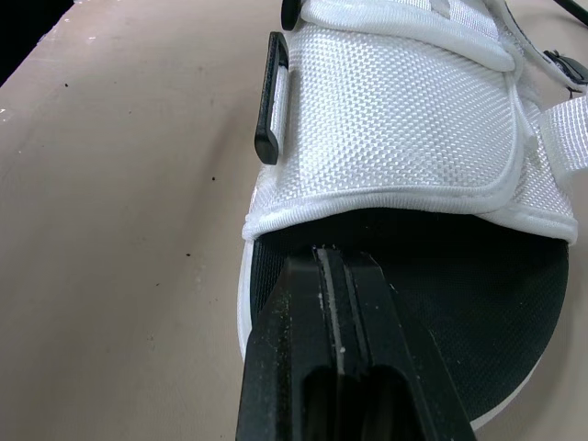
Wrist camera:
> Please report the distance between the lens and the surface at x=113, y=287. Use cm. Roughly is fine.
11
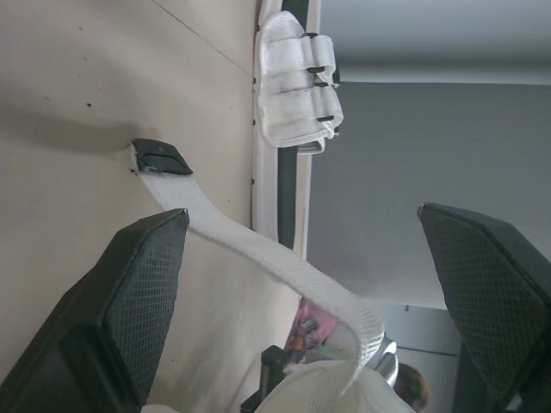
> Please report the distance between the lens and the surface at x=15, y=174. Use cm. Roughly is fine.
8
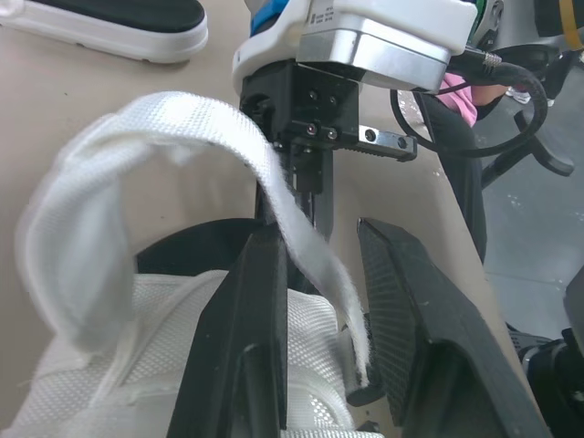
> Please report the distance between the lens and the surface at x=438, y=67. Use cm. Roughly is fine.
11
